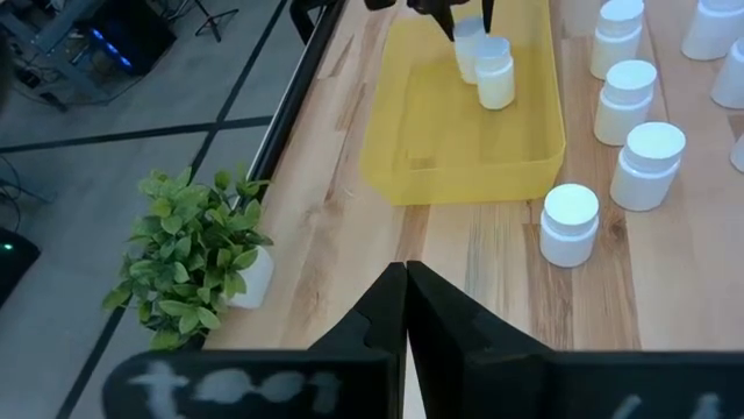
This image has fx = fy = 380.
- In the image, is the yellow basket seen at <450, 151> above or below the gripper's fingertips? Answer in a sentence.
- The yellow basket seen at <450, 151> appears above the gripper's fingertips in the image.
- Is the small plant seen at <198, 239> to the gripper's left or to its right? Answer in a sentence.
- With the gripper as reference, the small plant seen at <198, 239> sits to the left.
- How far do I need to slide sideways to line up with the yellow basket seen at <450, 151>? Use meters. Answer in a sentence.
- The TCP must translate sideways to align with the yellow basket seen at <450, 151>, by 0.074 m right.
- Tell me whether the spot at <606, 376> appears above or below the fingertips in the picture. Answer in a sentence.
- In the picture, the spot at <606, 376> is below the fingertips.
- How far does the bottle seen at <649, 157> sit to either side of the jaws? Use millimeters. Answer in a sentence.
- The lateral offset of the bottle seen at <649, 157> from the gripper fingertips is 188 mm right.
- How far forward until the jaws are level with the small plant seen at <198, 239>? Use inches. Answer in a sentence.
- Counting only the direction the gripper points, the small plant seen at <198, 239> is ahead of the jaw tips by 7.7 in.
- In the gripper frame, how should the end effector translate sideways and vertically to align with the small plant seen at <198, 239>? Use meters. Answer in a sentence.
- To center the small plant seen at <198, 239> on the tool axis, the gripper moves 0.161 m left and 0.074 m down.
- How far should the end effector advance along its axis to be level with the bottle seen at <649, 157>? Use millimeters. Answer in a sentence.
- Along the gripper's pointing direction, the bottle seen at <649, 157> lies ahead of the fingertips by 172 mm.
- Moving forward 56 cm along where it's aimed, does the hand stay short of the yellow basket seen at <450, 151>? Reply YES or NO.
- NO
